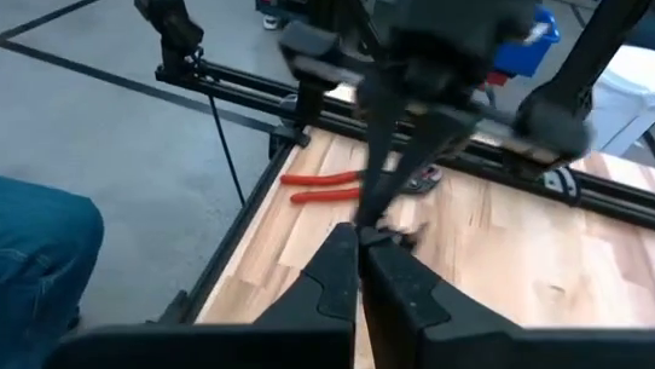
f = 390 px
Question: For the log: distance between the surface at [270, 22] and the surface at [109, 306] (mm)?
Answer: 2033 mm.

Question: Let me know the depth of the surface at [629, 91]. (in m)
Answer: 1.406 m.

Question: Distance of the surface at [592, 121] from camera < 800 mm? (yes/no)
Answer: No.

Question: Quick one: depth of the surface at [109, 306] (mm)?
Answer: 1146 mm.

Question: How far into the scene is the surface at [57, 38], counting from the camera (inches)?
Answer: 82.3 in.

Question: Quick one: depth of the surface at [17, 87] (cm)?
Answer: 175.4 cm.

